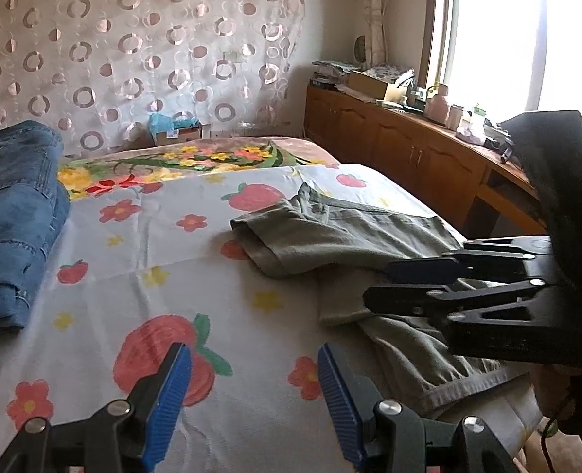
How far off is the spot at column 157, row 122 from whoever took this picture, in feet? Reply in plain English.
From the lens, the spot at column 157, row 122 is about 5.7 feet away.
Does the spot at column 126, row 379 or the spot at column 231, row 109 sit farther from the camera? Reply in plain English.
Of the pair the spot at column 126, row 379 and the spot at column 231, row 109, the one farther out is the spot at column 231, row 109.
camera to the spot at column 439, row 158 longer than camera to the spot at column 245, row 30?
No
Where along the depth axis is the spot at column 15, row 188, counting from the camera, in feet? Reply in plain English.
The spot at column 15, row 188 sits 0.6 feet from the camera.
How far is it from the spot at column 231, row 109 over to the spot at column 439, row 158, in feet? Reply in plain English.
The real-world distance between the spot at column 231, row 109 and the spot at column 439, row 158 is approximately 4.6 feet.
I want to know how far the spot at column 15, row 188 is from the spot at column 157, row 122. Measure in feet. Reply in plain English.
Taking depth into account, the spot at column 15, row 188 and the spot at column 157, row 122 are 5.9 feet apart.
Please estimate how far the spot at column 138, row 461 lies from the spot at column 126, row 379. Measure in feet. Reply in plain English.
The 3D distance between the spot at column 138, row 461 and the spot at column 126, row 379 comes to 0.4 feet.
